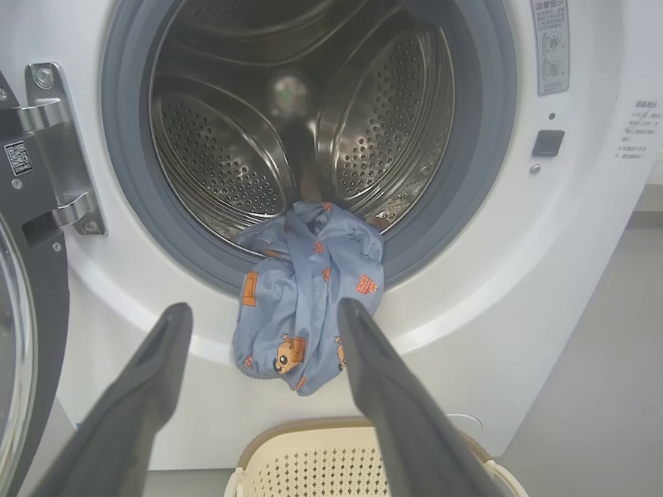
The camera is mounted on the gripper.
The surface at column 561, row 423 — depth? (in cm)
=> around 64.7 cm
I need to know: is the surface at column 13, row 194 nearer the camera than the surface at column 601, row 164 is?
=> yes
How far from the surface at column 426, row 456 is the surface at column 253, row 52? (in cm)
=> around 64.8 cm
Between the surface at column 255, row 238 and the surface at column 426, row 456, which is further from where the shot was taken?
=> the surface at column 255, row 238
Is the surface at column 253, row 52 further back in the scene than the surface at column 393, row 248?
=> yes
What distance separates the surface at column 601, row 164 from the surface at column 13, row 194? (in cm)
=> around 46.0 cm
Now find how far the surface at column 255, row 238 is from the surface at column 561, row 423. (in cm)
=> around 60.9 cm
